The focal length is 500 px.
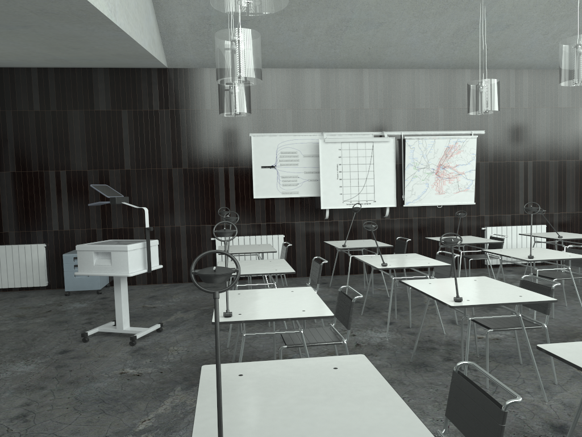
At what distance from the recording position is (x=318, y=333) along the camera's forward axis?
342 centimetres

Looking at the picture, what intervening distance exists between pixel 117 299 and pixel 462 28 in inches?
227

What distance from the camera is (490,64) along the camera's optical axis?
26.5 ft

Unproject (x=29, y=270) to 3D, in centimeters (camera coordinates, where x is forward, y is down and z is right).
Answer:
(736, 76, -381)

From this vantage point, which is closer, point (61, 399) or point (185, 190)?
point (61, 399)

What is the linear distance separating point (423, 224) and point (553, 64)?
3.35 m

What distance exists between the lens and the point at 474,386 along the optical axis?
6.02ft

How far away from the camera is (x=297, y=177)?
308 inches

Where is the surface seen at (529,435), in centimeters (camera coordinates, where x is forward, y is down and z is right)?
(280, 120, 132)

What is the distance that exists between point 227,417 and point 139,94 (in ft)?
22.0

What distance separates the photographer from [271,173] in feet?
25.5

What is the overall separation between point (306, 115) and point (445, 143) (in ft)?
7.41

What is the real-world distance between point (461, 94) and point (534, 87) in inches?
50.0

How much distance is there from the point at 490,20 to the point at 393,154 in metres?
2.26

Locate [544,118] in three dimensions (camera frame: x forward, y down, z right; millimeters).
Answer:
(8354, -1663, 4206)

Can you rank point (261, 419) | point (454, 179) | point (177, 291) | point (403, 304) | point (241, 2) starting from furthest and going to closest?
point (454, 179)
point (177, 291)
point (403, 304)
point (241, 2)
point (261, 419)

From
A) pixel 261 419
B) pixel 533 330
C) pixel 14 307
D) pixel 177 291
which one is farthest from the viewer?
pixel 177 291

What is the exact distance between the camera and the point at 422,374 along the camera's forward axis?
147 inches

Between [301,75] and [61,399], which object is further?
[301,75]

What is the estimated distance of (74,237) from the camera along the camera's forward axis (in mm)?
7483

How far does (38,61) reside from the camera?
655cm

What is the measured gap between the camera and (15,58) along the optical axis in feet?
20.3
